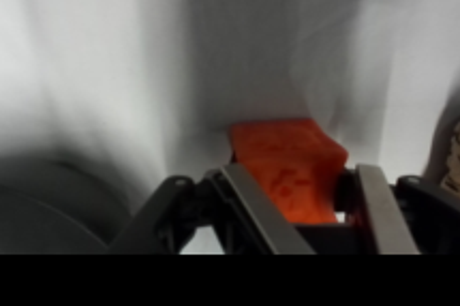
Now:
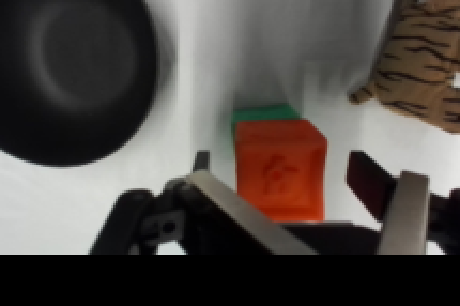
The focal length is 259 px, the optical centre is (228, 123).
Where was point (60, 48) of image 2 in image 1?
[11, 233]
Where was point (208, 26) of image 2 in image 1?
hidden
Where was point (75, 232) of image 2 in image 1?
out of view
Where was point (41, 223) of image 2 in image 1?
out of view
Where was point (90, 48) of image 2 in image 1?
[52, 229]
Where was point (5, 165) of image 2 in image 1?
out of view
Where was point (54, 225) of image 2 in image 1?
out of view
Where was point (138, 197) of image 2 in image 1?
on the gripper
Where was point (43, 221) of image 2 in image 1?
out of view
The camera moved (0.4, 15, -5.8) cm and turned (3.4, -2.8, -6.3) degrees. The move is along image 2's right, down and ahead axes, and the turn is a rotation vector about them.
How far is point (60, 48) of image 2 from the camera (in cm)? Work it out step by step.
In image 1: (11, 233)
Lens distortion: small
Corrected for the turn = (11, 233) rotated by (-3.4, 2.8, 6.3) degrees = (16, 223)
Parallax in y = 223 - 48 = 175 px
Pixels from centre = 223 - 123 = 100 px
Depth = (focal length * move down - pixels from centre * move ahead) / parallax = (259 * 15 - 100 * (-5.8)) / 175 = (3885 - (-580)) / 175 = 4465 / 175 = 25.5 cm
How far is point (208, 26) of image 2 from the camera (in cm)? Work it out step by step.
In image 1: hidden, so can't triangulate
Estimated depth ~ 24.1 cm
